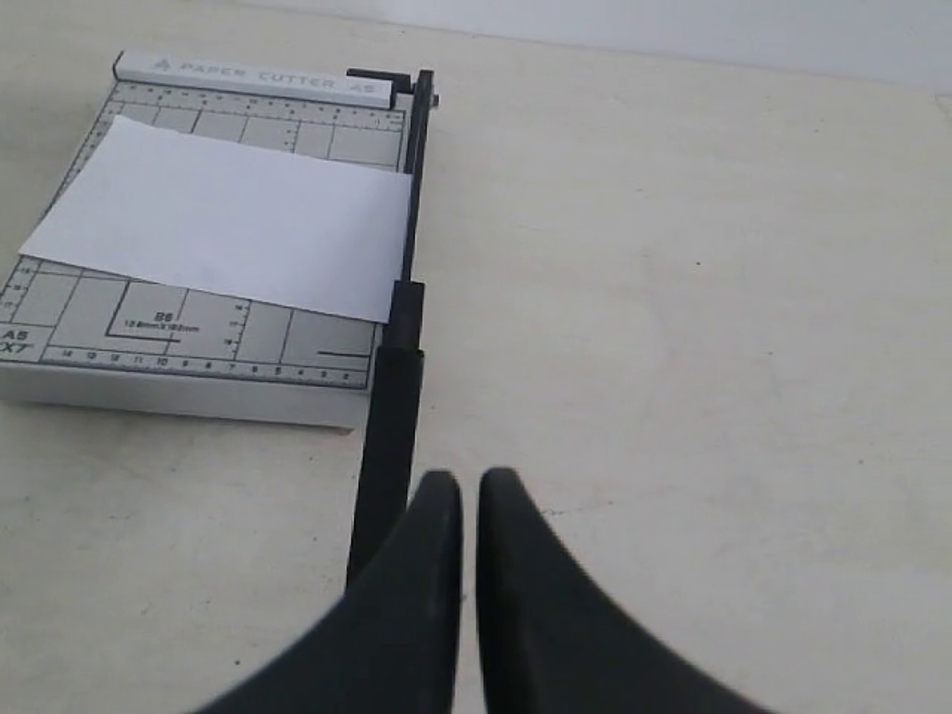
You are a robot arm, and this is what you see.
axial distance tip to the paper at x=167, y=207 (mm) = 282
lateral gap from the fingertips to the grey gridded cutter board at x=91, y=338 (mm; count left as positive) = 168
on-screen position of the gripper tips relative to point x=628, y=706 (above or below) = above
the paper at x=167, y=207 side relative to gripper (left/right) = left
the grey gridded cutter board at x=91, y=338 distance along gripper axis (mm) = 208
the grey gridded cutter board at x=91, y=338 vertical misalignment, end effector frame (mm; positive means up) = -49
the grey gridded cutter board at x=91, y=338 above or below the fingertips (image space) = above
